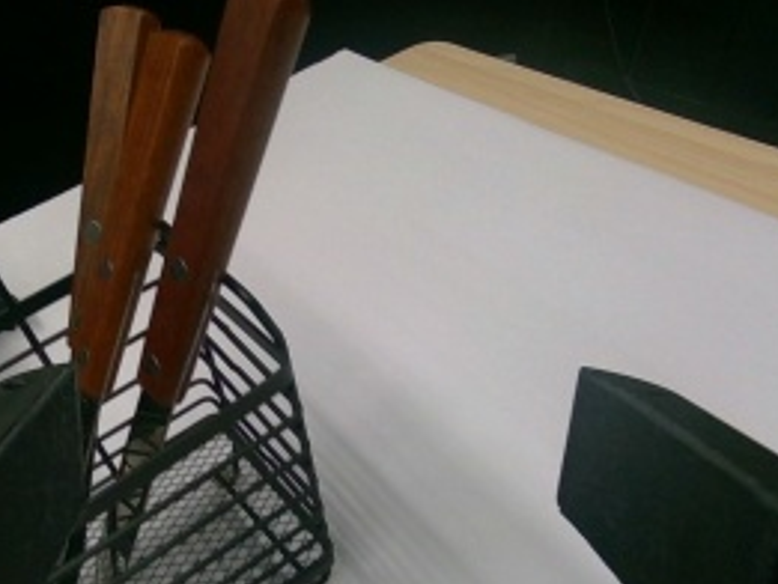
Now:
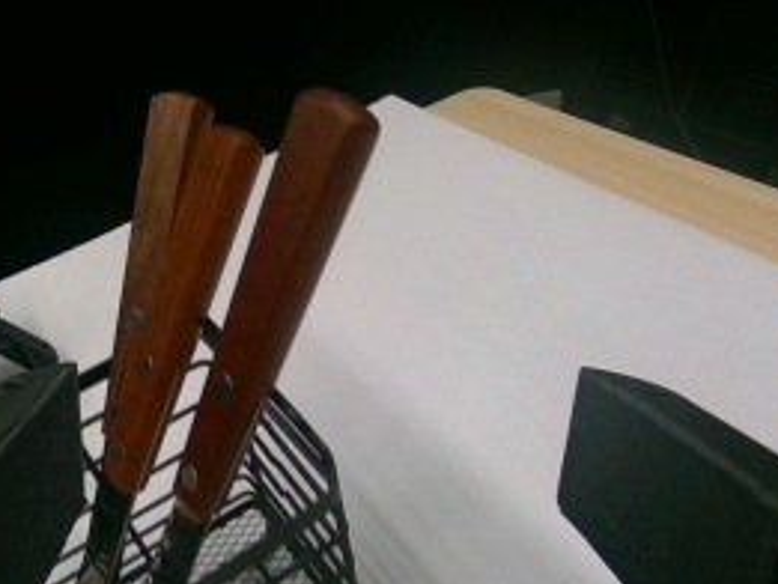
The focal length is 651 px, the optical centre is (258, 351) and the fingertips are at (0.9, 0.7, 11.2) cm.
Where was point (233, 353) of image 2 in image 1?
[186, 236]
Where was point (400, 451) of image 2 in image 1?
[362, 378]
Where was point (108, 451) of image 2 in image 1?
[74, 359]
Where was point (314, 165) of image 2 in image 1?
[250, 42]
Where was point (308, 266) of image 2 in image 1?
[251, 141]
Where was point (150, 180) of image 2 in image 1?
[103, 93]
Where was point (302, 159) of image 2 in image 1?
[239, 40]
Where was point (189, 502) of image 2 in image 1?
[151, 387]
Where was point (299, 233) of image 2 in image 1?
[241, 109]
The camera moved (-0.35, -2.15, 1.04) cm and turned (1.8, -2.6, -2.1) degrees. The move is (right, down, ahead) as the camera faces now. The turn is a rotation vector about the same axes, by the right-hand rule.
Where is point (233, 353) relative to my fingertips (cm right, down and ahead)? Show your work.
Same point in image 1: (186, 236)
Lens distortion: small
Corrected for the turn = (186, 236) rotated by (-1.8, 2.6, 2.1) degrees = (220, 255)
Parallax in y = 255 − 353 = -98 px
Pixels from centre = 255 − 351 = -96 px
Depth = (focal length × move down − pixels from centre × move ahead) / parallax = (651 × (-2.15) − (-96) × 1.04) / (-98) = (-1399.65 − (-99.84)) / (-98) = -1299.81 / (-98) = 13.3 cm
Right of the camera = (x − centre x) × depth / focal length = (233 − 258) × 13.3 / 651 = -0.5 cm
Down from the camera = (y − centre y) × depth / focal length = (353 − 351) × 13.3 / 651 = 0.0 cm
From the fingertips = (right, down, depth) − fingertips = (-0.5, 0.0, 13.3) − (0.9, 0.7, 11.2) = (-1.4, -0.7, 2.1) cm
Would the fingertips close on that exact spot? no
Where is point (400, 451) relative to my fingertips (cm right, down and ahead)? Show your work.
Same point in image 1: (362, 378)
Lens distortion: small
Corrected for the turn = (362, 378) rotated by (-1.8, 2.6, 2.1) degrees = (391, 403)
Parallax in y = 403 − 451 = -48 px
Pixels from centre = 403 − 351 = 52 px
Depth = (focal length × move down − pixels from centre × move ahead) / parallax = (651 × (-2.15) − 52 × 1.04) / (-48) = (-1399.65 − 54.08) / (-48) = -1453.73 / (-48) = 30.3 cm
Right of the camera = (x − centre x) × depth / focal length = (400 − 258) × 30.3 / 651 = 6.6 cm
Down from the camera = (y − centre y) × depth / focal length = (451 − 351) × 30.3 / 651 = 4.7 cm
From the fingertips = (right, down, depth) − fingertips = (6.6, 4.7, 30.3) − (0.9, 0.7, 11.2) = (5.7, 4.0, 19.1) cm
Would the fingertips close on that exact spot? no
